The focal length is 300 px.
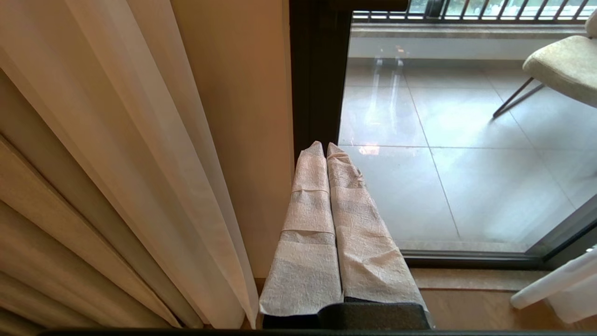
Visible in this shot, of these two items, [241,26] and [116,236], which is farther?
[116,236]

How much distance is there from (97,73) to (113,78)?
21 millimetres

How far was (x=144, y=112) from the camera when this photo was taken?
0.389 meters

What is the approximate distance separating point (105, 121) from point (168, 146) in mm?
87

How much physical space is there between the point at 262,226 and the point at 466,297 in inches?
36.84

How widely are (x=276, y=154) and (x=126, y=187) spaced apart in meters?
0.284

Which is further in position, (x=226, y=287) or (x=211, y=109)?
(x=226, y=287)

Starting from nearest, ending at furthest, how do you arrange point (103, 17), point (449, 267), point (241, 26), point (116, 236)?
point (103, 17), point (241, 26), point (116, 236), point (449, 267)

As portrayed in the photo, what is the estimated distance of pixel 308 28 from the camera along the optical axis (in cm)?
51.9

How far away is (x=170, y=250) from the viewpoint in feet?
1.999

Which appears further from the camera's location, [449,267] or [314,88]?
[449,267]

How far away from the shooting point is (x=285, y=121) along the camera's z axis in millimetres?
571

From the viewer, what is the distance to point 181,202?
53.9cm

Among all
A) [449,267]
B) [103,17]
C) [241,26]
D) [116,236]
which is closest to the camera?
[103,17]

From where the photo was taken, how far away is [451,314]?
1.192 m

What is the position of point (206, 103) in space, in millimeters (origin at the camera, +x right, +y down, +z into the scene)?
(-169, -126, 538)

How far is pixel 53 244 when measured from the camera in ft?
1.910

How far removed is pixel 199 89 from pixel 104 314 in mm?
669

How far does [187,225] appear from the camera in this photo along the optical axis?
23.32 inches

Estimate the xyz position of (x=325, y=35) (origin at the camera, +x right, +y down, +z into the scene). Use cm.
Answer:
(4.2, -24.7, 53.5)

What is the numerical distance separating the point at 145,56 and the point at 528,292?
142.9 centimetres

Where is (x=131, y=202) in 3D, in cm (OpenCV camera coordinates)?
(-27.5, 4.4, 49.0)

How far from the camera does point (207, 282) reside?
759 millimetres
